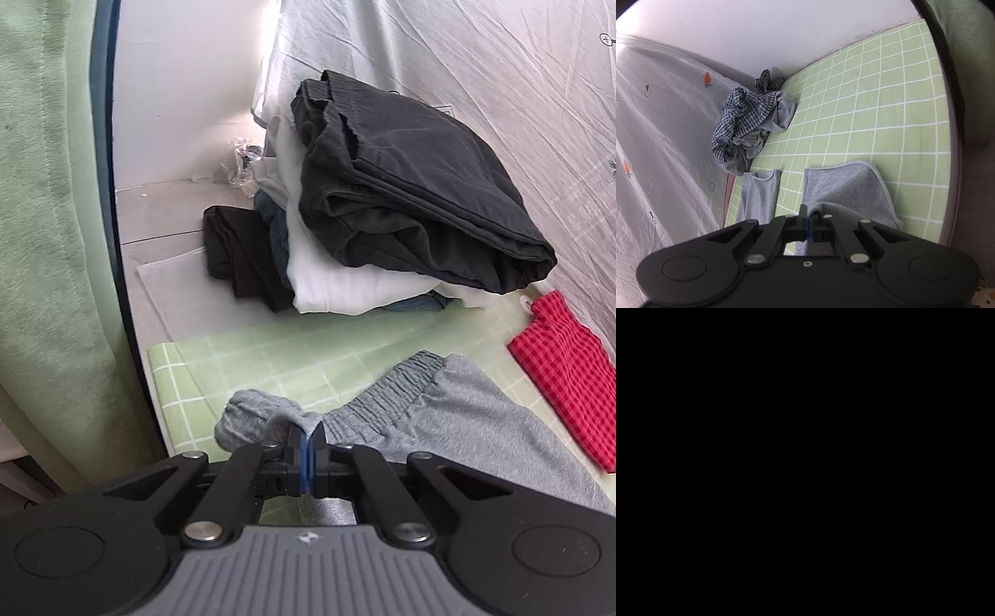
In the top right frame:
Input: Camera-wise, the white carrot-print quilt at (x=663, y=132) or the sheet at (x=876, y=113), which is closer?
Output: the sheet
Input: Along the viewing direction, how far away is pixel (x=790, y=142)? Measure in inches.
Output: about 15.8 inches
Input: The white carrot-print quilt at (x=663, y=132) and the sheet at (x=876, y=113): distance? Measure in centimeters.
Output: about 68.2 centimeters
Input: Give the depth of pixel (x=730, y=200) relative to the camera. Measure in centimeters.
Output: about 63.0 centimeters
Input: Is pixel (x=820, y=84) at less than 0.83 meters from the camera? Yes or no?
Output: yes
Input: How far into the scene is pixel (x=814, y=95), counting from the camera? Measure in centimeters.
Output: about 38.7 centimeters
